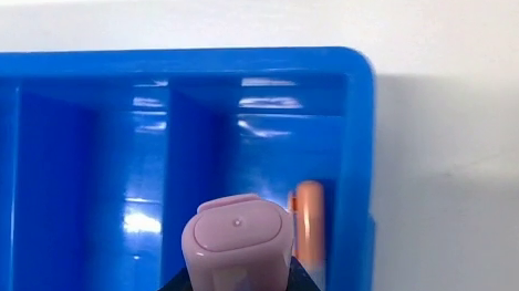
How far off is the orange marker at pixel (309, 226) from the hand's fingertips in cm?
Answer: 8
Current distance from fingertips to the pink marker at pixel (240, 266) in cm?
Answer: 5
